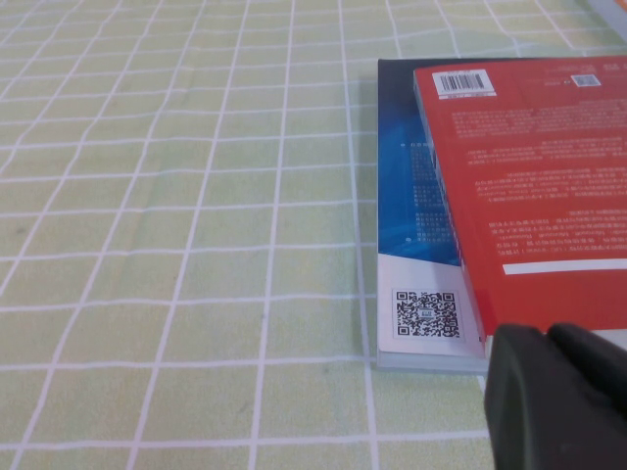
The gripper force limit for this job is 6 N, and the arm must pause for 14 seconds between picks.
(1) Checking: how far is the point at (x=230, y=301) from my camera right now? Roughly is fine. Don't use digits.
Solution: Twelve inches
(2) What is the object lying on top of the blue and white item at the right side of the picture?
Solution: It is a red book with white text and a barcode.
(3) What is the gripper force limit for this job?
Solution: The gripper force limit is 6 N.
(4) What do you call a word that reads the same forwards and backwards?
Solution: A palindrome
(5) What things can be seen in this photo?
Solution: A red book, a blue and white book-like item, a pale green tiled surface, part of a dark gripper, and the edge of something in the top right corner.
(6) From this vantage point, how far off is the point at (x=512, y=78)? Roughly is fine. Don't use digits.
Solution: Sixteen inches
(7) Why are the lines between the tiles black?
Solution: The lines between the tiles are not black; they are whitish.
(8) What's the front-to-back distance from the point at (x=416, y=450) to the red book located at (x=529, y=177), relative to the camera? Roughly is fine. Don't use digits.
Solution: Three inches
